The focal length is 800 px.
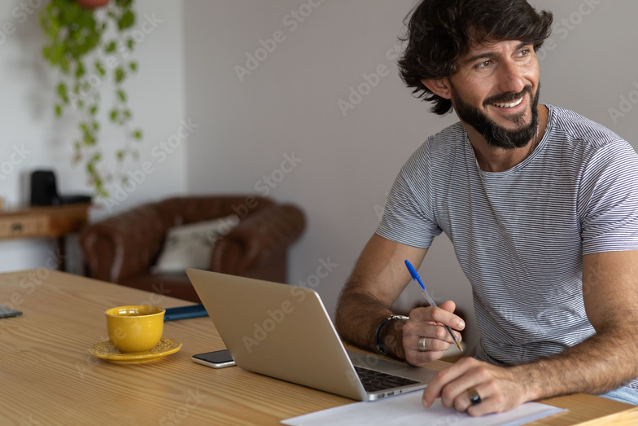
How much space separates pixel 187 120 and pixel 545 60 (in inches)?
109

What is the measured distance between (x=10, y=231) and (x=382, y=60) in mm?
2127

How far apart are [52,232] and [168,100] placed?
1.33 meters

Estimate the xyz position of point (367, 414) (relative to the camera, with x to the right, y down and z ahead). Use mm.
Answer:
(62, 256, 1020)

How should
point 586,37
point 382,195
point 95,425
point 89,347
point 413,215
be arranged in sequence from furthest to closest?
point 382,195, point 586,37, point 413,215, point 89,347, point 95,425

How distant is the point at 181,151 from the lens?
536 cm

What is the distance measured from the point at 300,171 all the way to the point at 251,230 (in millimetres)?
706

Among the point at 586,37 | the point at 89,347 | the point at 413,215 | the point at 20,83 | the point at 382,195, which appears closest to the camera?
the point at 89,347

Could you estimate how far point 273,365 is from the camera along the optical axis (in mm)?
1198

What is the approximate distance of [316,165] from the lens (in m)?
4.37

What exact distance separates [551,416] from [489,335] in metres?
0.68

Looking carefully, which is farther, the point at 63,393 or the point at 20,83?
the point at 20,83

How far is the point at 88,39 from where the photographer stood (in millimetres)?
4545

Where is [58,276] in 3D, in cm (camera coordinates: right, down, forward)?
(-70, 17, 215)

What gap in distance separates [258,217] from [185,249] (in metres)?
0.51

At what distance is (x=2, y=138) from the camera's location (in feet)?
15.3

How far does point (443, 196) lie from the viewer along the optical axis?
1.73m

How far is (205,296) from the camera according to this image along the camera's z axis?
4.13 ft

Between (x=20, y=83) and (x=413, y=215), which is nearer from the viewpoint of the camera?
(x=413, y=215)

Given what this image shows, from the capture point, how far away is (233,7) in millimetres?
4827

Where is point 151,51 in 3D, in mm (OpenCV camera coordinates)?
(-1085, -1046, 5166)

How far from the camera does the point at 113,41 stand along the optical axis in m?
4.74

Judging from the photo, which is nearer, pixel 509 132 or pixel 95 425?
pixel 95 425
